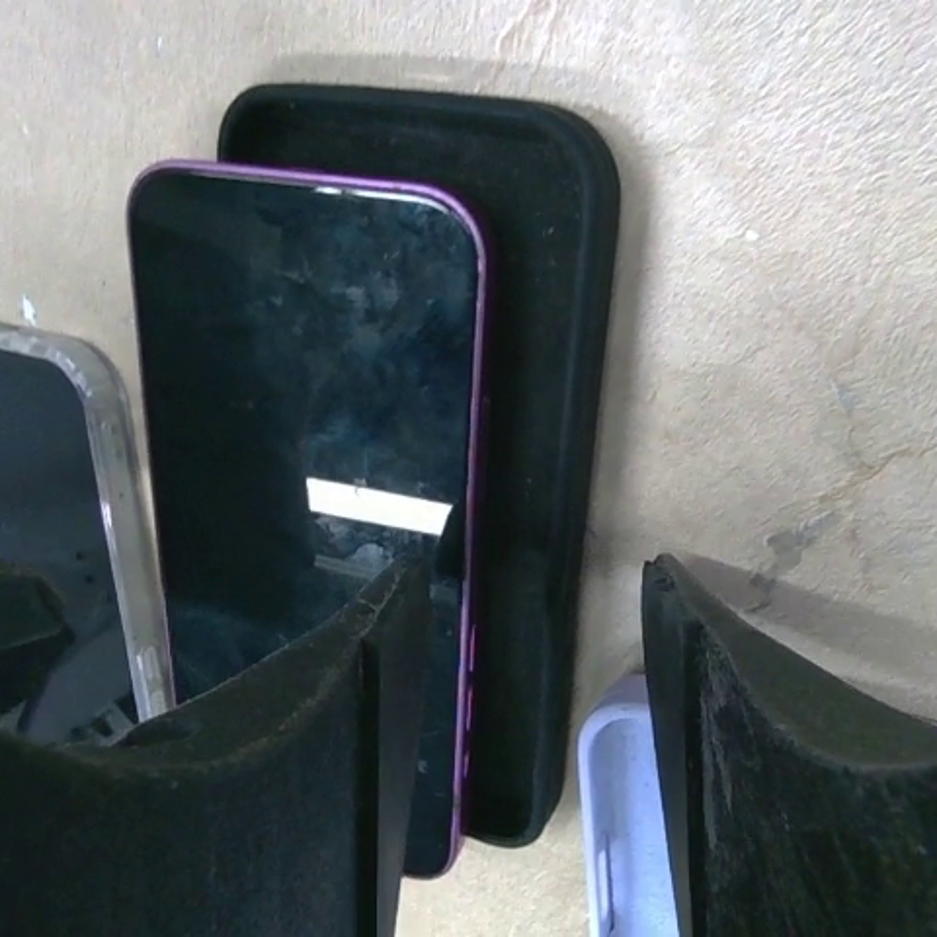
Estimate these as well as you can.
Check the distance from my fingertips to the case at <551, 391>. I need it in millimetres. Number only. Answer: 31
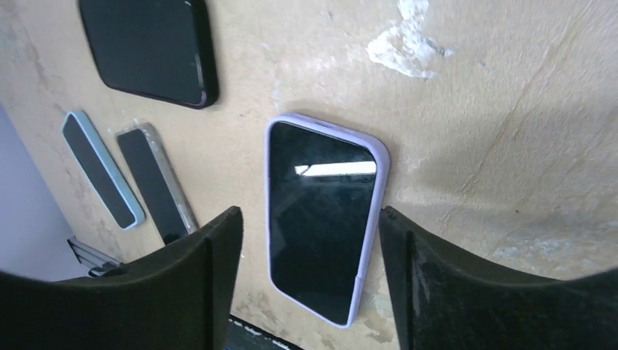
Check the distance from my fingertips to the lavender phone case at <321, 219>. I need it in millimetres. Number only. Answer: 45
